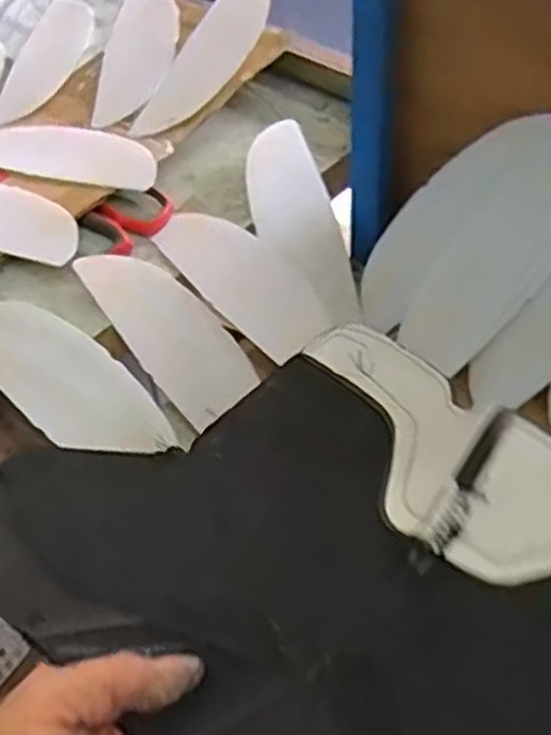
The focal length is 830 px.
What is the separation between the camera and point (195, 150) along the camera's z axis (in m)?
0.753

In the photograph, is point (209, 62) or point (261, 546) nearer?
point (261, 546)

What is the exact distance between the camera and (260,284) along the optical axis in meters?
0.660

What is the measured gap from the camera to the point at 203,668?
0.298 metres

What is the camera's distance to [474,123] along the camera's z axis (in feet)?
2.053

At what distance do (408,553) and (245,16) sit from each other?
25.37 inches

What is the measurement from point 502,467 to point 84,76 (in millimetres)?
663

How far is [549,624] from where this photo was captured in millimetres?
296

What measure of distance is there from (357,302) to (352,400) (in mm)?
281

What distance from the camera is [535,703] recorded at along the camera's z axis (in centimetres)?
28.6

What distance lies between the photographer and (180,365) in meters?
0.614

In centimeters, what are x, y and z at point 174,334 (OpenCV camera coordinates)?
(-7.6, -2.4, 62.1)

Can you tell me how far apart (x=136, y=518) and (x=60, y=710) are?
9.7 cm

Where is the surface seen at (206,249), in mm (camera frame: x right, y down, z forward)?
(-56, -95, 669)

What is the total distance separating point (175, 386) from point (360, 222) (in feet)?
0.690

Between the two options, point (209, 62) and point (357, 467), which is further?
point (209, 62)

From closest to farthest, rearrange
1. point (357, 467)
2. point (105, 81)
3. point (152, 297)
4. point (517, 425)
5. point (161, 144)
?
point (517, 425) → point (357, 467) → point (152, 297) → point (161, 144) → point (105, 81)

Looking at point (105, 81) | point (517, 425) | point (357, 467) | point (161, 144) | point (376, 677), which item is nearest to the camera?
point (376, 677)

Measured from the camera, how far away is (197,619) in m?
0.318

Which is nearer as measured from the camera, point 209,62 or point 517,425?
point 517,425

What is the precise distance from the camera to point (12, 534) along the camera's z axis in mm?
377

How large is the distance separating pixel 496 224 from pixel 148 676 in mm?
424

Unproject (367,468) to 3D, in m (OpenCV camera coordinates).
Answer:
(0.040, 0.044, 0.359)
